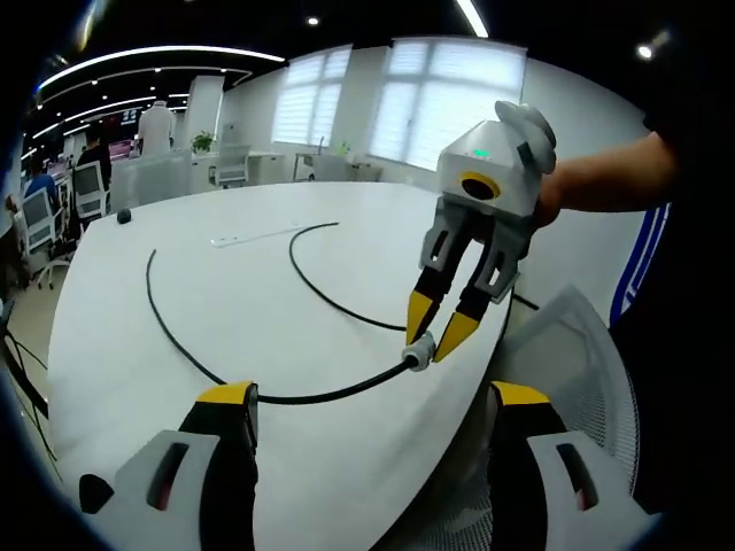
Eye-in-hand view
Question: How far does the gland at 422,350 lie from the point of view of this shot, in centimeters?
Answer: 18.0 centimeters

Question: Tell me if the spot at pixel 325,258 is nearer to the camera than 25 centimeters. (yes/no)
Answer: No

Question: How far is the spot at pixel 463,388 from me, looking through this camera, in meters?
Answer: 0.298 meters

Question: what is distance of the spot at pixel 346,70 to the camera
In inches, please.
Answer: 110.1 inches

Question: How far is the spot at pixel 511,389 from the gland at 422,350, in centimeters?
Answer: 9.5 centimeters

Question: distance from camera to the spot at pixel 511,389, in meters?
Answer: 0.089 meters

